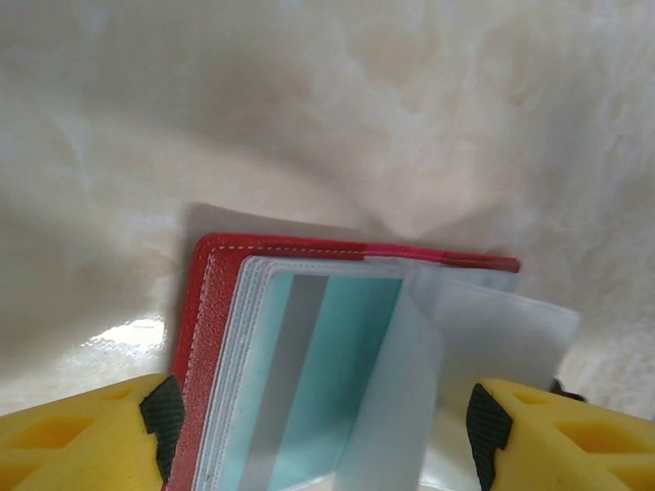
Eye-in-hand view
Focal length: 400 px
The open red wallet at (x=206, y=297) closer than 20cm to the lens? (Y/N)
Y

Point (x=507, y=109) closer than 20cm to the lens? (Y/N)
Y

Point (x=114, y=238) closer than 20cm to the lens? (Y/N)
Y

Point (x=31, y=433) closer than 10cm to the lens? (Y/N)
Y

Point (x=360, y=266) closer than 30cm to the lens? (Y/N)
Y

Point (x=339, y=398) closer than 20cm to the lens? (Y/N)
Y

